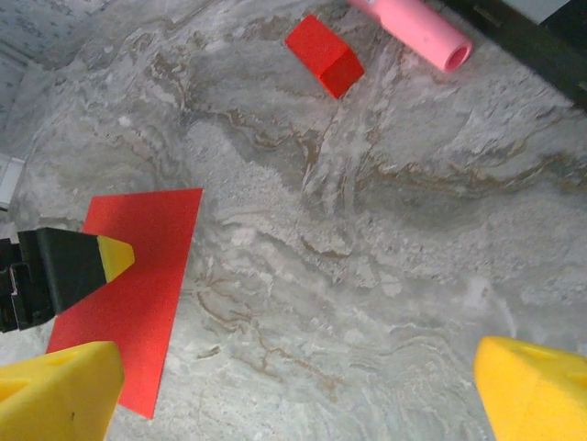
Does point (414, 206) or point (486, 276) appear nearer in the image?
point (486, 276)

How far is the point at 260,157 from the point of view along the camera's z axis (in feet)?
0.989

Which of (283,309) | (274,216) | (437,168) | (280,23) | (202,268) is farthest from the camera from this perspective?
(280,23)

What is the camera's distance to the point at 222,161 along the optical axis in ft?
1.073

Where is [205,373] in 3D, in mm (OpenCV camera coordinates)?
(-67, 114, 268)

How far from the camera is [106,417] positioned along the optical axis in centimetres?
8.8

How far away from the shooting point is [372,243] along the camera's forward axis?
8.92 inches

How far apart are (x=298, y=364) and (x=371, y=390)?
0.050m

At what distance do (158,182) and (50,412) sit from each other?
32.6 cm

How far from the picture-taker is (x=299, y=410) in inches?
8.70

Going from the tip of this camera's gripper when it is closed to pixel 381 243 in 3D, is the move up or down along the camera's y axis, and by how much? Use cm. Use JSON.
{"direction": "up", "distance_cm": 2.1}

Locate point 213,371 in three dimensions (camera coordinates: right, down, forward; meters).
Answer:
(-0.060, 0.112, 0.265)

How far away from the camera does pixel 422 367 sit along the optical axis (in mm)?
191

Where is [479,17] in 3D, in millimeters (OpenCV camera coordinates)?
(112, -123, 216)

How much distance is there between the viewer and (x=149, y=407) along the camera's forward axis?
0.289 meters

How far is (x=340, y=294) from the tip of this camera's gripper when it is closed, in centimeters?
13.8

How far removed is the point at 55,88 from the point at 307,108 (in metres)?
0.558

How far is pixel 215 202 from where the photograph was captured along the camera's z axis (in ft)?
1.036

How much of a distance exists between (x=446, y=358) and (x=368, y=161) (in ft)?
0.429

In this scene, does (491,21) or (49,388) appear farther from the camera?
(491,21)

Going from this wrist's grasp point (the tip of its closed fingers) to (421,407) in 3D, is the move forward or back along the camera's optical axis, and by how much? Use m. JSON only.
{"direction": "forward", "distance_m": 0.093}

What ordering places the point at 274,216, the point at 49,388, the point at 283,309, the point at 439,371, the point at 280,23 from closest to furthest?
the point at 49,388, the point at 439,371, the point at 283,309, the point at 274,216, the point at 280,23

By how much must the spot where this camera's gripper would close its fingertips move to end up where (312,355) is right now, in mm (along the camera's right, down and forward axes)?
(10, 50, 134)

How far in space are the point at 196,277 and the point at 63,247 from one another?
0.329 ft

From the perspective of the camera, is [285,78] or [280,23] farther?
[280,23]

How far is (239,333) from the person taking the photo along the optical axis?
0.858 feet

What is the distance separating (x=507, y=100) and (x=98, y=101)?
515 millimetres
